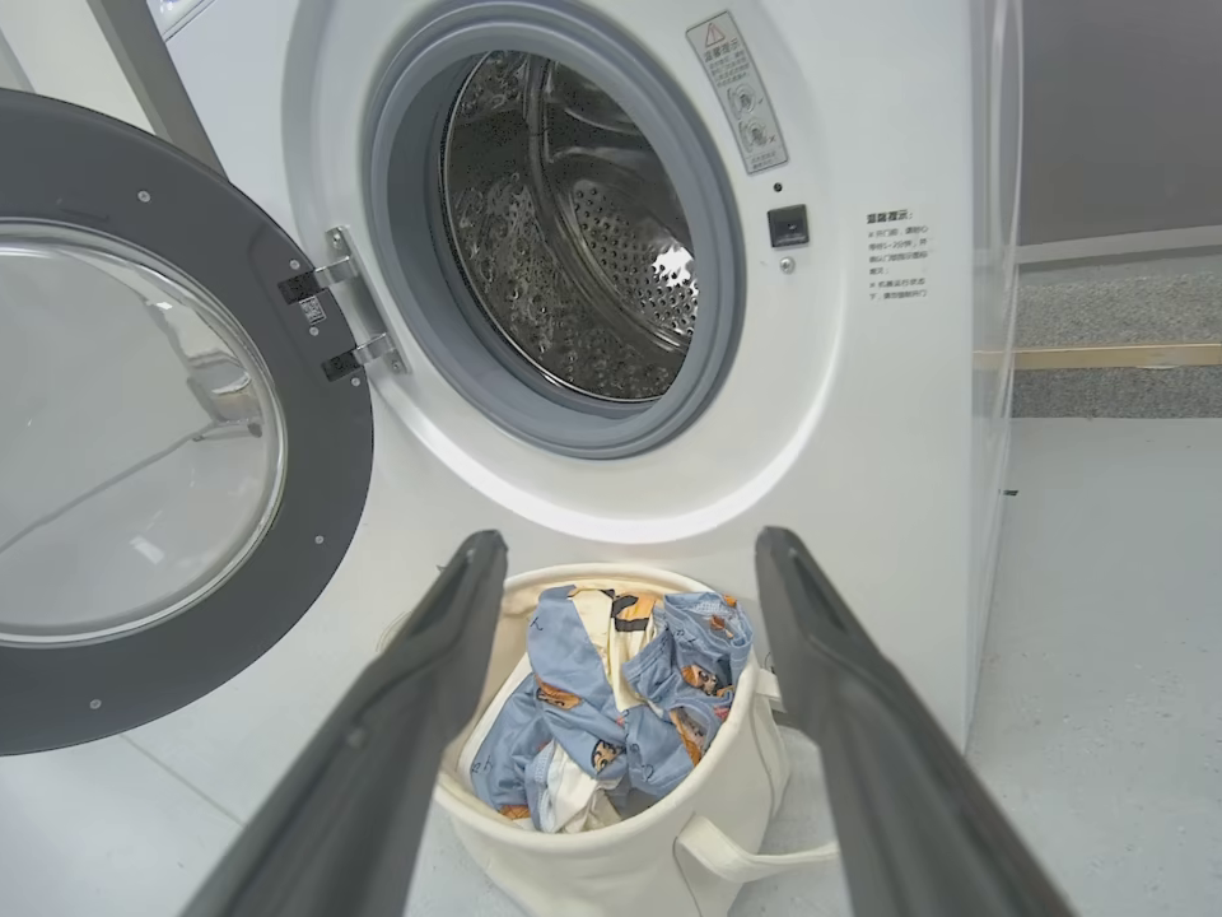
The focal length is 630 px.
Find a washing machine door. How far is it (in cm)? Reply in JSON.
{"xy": [329, 446], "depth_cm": 57.6}
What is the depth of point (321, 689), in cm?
88.3
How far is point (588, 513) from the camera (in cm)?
61.8
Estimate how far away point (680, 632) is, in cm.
47.3
